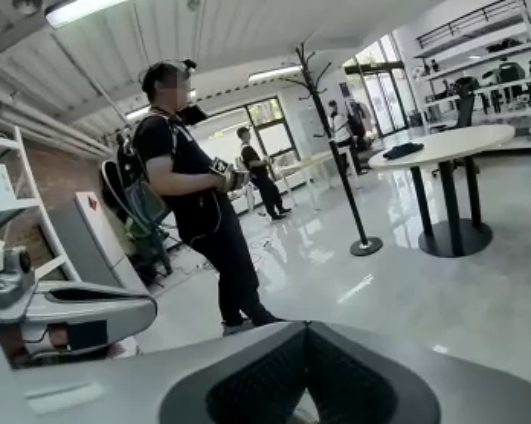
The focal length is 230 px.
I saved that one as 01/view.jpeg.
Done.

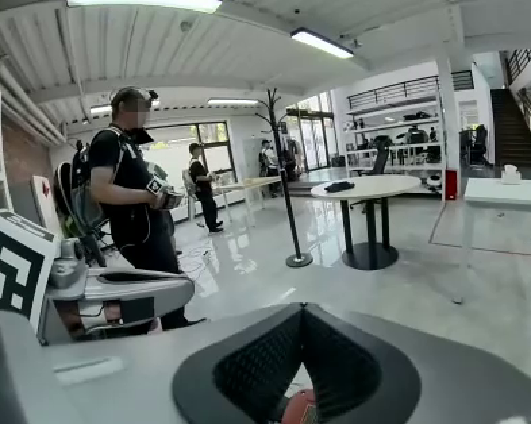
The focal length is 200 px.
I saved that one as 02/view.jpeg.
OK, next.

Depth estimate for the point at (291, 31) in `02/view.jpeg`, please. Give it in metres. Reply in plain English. The depth is 2.03 m.
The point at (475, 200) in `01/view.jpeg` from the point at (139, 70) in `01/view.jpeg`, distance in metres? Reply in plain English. Estimated: 4.06 m.
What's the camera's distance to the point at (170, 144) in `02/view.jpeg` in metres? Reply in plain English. 5.17 m.
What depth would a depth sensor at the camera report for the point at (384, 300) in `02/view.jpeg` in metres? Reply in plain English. It's about 1.19 m away.
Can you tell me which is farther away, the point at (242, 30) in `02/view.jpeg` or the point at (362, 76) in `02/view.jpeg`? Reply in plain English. The more distant is the point at (362, 76) in `02/view.jpeg`.
